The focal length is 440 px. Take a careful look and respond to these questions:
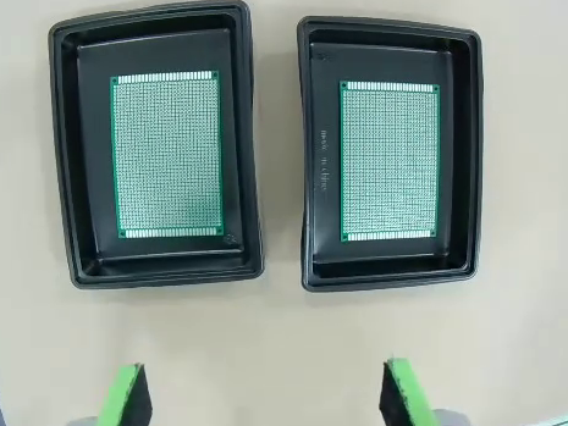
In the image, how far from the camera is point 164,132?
30.6cm

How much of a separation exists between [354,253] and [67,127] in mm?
231

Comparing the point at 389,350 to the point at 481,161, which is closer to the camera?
the point at 481,161

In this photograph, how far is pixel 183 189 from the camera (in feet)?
1.031

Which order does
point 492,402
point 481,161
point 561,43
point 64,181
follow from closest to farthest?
point 64,181, point 481,161, point 561,43, point 492,402

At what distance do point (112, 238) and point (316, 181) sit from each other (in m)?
0.159

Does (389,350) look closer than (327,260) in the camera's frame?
No

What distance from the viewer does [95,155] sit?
0.992 ft

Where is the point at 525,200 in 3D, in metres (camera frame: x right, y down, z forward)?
(0.214, -0.013, 0.349)

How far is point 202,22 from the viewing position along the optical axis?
0.920 feet

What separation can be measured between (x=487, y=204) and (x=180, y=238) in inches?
9.93

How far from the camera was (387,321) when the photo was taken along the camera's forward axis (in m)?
0.355

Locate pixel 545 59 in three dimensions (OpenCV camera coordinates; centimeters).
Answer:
(23.3, -13.9, 32.8)

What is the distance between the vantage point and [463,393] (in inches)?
14.93

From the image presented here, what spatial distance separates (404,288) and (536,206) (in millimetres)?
145

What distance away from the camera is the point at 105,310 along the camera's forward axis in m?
0.327

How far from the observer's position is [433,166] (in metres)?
0.333

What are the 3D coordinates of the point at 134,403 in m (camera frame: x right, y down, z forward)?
(-0.046, 0.058, 0.121)

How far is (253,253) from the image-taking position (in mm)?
303

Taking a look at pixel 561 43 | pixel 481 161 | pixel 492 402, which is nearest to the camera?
pixel 481 161

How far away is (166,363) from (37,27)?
0.955ft

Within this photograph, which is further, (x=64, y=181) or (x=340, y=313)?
(x=340, y=313)

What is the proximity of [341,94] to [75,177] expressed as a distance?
0.658 feet
